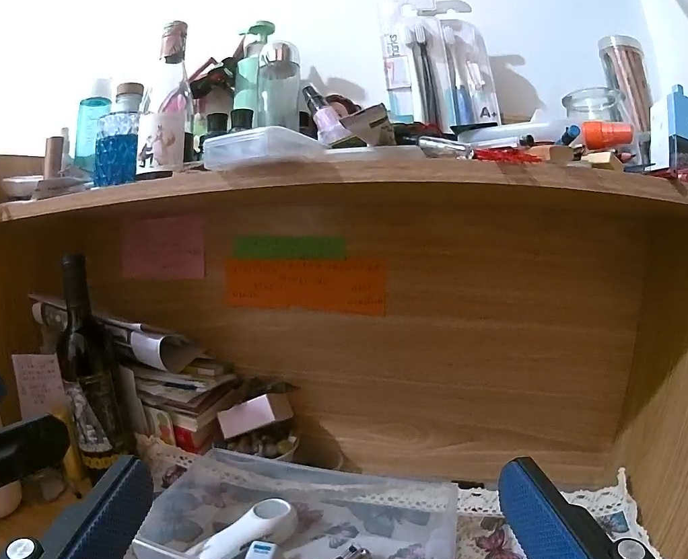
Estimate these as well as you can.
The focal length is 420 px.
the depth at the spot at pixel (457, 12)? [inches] 15.5 inches.
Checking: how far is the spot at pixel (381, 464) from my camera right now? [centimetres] 50.8 centimetres.
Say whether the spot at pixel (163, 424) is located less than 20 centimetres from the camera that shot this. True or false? False.
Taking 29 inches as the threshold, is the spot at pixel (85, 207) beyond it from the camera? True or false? False.
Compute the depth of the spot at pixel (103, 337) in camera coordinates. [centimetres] 40.1 centimetres.
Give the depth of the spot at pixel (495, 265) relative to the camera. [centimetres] 45.2 centimetres.
